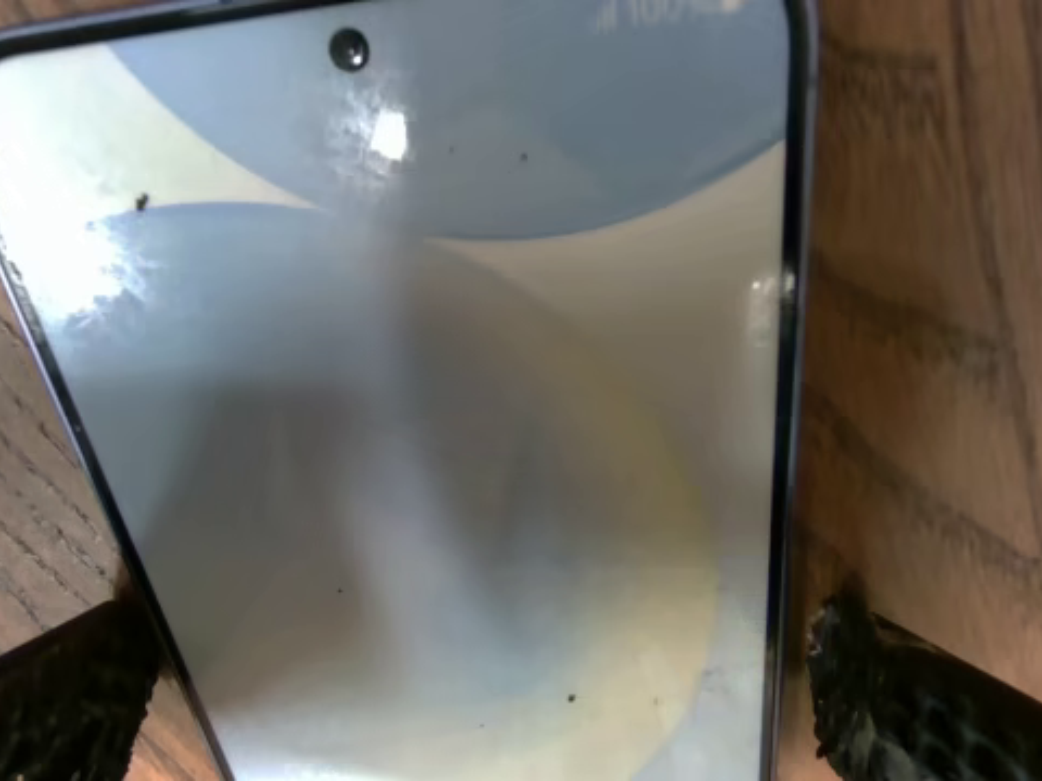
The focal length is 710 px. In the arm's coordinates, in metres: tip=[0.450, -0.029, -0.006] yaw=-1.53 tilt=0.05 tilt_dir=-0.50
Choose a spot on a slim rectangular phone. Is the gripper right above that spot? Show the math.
Slim rectangular phone: at (394, 231)
Where the gripper would land: (487, 641)
Error right in the picture ≈ -0.009 m
Error up in the picture ≈ 0.056 m
Picture right, in the arm's axes = (cos(yaw), sin(yaw)) = (cos(-1.53), sin(-1.53)) = (0.041, -0.999)
Picture up, in the arm's axes = (-sin(yaw), cos(yaw)) = (0.999, 0.041)
Move = error right * picture right + error up * picture up = -0.009 * (0.041, -0.999) + 0.056 * (0.999, 0.041) = (0.056, 0.011) m
Goal = tip + move = (0.450, -0.029) + (0.056, 0.011) = (0.506, -0.018) m
Length of the move = sqrt(0.056^2 + 0.011^2) = 0.057 m
Lined up (within 0.02 m)? 0.057 >= 0.02, so no
